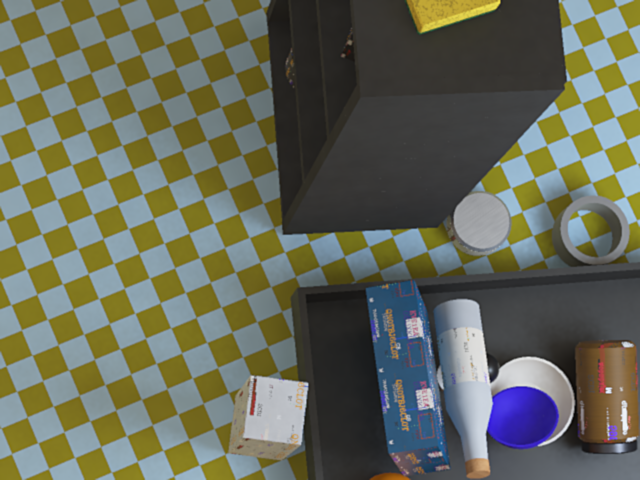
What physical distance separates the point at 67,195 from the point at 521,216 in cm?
62.2

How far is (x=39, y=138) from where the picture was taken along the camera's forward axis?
103.17 inches

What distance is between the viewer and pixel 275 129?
2663 millimetres

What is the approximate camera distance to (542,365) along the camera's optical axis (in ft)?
8.578

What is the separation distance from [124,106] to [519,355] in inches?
24.94

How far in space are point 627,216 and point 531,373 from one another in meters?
0.269

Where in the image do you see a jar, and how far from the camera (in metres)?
[607, 396], 2.559 metres

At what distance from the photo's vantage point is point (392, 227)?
2.644 meters

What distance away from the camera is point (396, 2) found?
2.004 metres

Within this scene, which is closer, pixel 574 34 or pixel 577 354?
pixel 577 354

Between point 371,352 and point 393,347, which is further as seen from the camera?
point 371,352

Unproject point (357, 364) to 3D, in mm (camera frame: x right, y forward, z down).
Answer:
(50, 2613, 167)

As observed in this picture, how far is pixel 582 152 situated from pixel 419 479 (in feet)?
1.690

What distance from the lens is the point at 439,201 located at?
250.2 centimetres

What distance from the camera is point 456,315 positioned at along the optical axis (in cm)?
253.7

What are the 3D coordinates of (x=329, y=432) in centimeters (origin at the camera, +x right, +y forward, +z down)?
(1.3, 258.9, 25.6)

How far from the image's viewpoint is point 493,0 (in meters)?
1.990
